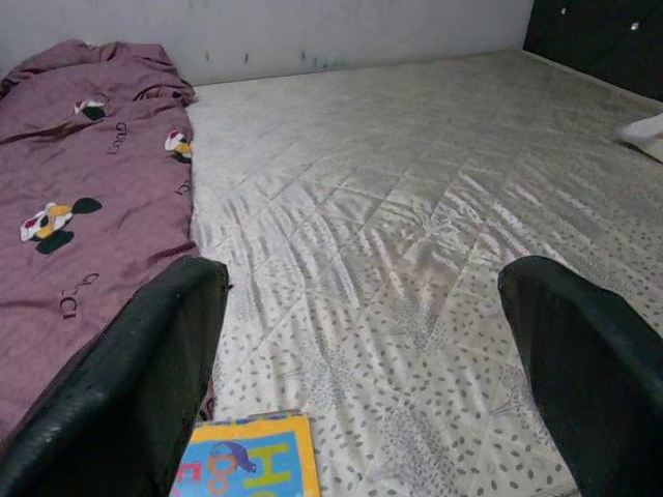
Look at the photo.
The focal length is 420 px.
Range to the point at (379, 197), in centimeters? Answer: Its depth is about 80.0 centimeters.
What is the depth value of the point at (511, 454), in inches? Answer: Roughly 16.9 inches from the viewpoint.
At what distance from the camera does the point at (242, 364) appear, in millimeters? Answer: Roughly 517 millimeters from the viewpoint.
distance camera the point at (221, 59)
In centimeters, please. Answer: Its depth is about 129.0 centimeters.
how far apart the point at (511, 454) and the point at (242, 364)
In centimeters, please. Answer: Estimated: 31.1 centimeters.
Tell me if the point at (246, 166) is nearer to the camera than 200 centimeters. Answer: yes
